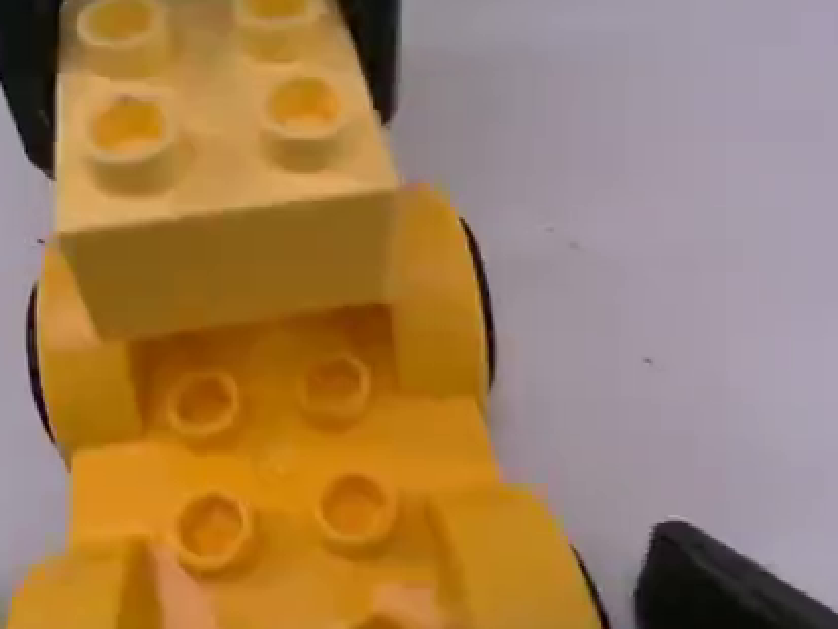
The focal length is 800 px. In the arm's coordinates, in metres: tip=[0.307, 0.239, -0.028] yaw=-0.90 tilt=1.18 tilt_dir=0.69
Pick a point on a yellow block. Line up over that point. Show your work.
Yellow block: pixel (246, 262)
Going straight down, the gripper lands at: (312, 572)
Gap right in the image ≈ -0.005 m
Gap up in the image ≈ 0.017 m
Image right, in the arm's axes = (cos(yaw), sin(yaw)) = (cos(-0.90), sin(-0.90)) = (0.622, -0.783)
Image up, in the arm's axes = (-sin(yaw), cos(yaw)) = (0.783, 0.622)
Move = gap right * image right + gap up * image up = -0.005 * (0.622, -0.783) + 0.017 * (0.783, 0.622) = (0.010, 0.014) m
Goal = tip + move = (0.307, 0.239) + (0.010, 0.014) = (0.317, 0.253) m
Length of the move = sqrt(0.010^2 + 0.014^2) = 0.017 m
Lined up before the move (within 0.02 m)? 0.017 < 0.02, so yes
